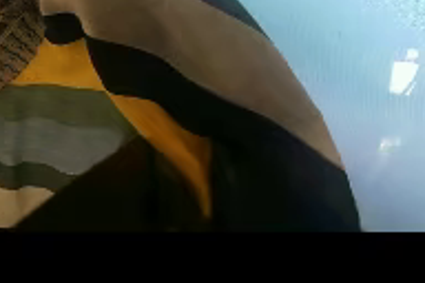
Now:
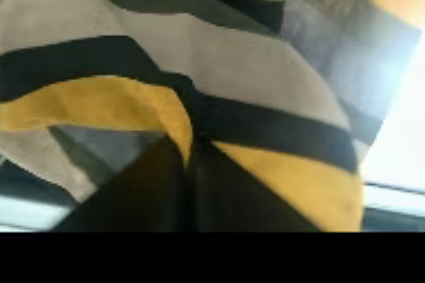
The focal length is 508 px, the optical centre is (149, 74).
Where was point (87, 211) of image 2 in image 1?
on the gripper
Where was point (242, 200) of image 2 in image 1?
on the gripper
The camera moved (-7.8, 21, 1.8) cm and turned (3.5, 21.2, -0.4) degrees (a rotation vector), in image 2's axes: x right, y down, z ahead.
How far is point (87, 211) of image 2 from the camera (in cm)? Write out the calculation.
In image 1: it moves with the camera, so can't triangulate
Depth ≈ 10.8 cm
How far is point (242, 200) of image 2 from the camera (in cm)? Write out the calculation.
In image 1: it moves with the camera, so can't triangulate
Depth ≈ 11.4 cm
